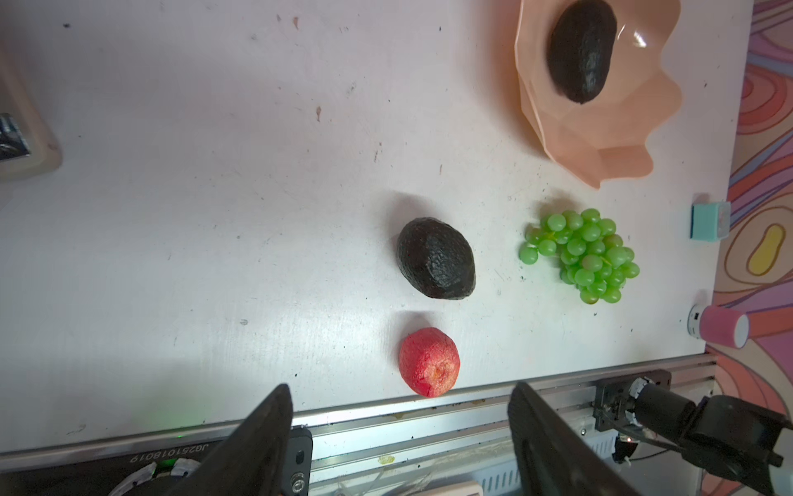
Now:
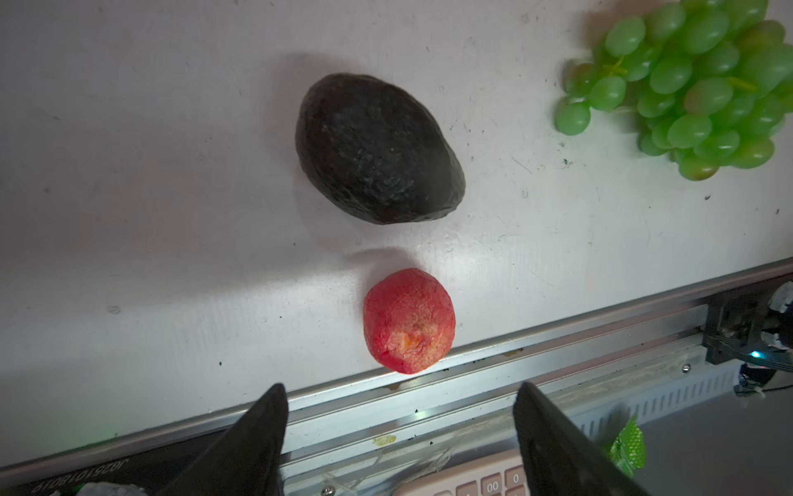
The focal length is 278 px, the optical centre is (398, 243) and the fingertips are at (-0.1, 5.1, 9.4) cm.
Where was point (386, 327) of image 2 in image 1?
[425, 361]
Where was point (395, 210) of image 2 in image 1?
[444, 292]
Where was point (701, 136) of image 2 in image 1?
[590, 281]
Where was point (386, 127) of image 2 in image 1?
[453, 250]
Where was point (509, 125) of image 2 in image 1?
[495, 251]
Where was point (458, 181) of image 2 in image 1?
[474, 282]
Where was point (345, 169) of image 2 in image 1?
[423, 265]
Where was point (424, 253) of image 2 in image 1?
[439, 319]
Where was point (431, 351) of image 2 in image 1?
[446, 382]
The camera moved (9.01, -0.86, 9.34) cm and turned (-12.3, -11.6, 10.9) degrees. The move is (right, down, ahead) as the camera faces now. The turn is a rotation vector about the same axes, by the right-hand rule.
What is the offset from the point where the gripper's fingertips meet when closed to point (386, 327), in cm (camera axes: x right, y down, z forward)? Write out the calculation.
Same point in image 1: (425, 361)
Lens distortion: small
Without the rotation = (425, 361) rotated by (12.3, 11.6, -10.9) degrees = (496, 287)
Shift in x = 496 − 386 = 110 px
Pixels from centre = 496 − 398 = 98 px
Depth = (focal length × move right − pixels from centre × move ahead) ÷ shift = (278 × 9.01 − 98 × 9.34) ÷ 110 = (2504.78 − 915.32) ÷ 110 = 1589.46 ÷ 110 = 14.4 cm
Right of the camera ≈ -0.6 cm
Down from the camera ≈ 4.1 cm
Offset = (right, down, depth) − fingertips = (-0.6, 4.1, 14.4) − (-0.1, 5.1, 9.4) = (-0.5, -1.0, 5.0) cm
Would closing now pinch that exact spot? no
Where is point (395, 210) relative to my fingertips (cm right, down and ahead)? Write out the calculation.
Same point in image 1: (444, 292)
Lens distortion: small
Without the rotation = (444, 292) rotated by (12.3, 11.6, -10.9) degrees = (507, 218)
Shift in x = 507 − 395 = 112 px
Pixels from centre = 507 − 398 = 109 px
Depth = (focal length × move right − pixels from centre × move ahead) ÷ shift = (278 × 9.01 − 109 × 9.34) ÷ 112 = (2504.78 − 1018.06) ÷ 112 = 1486.72 ÷ 112 = 13.3 cm
Right of the camera = (x − centre x) × depth ÷ focal length = (395 − 398) × 13.3 ÷ 278 = -0.1 cm
Down from the camera = (y − centre y) × depth ÷ focal length = (210 − 243) × 13.3 ÷ 278 = -1.6 cm
Offset = (right, down, depth) − fingertips = (-0.1, -1.6, 13.3) − (-0.1, 5.1, 9.4) = (0.0, -6.7, 3.9) cm
Would closing now pinch that exact spot? no
